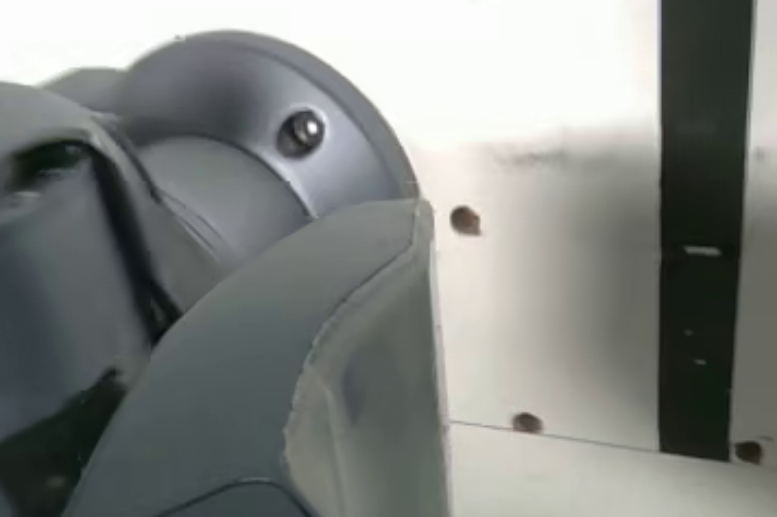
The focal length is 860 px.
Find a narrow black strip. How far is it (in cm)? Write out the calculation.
Pixel: (708, 175)
Edges: (661, 179), (746, 180)
Size in pixels = sqrt((746 - 661)^2 + (180 - 179)^2) = 85 px
True size: about 2.0 cm
Distance = focal length * true size / size in pixels = 860 * 2.0 / 85 = 20.2 cm
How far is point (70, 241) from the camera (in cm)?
15.0
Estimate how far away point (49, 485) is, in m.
0.154
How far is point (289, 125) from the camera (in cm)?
21.9
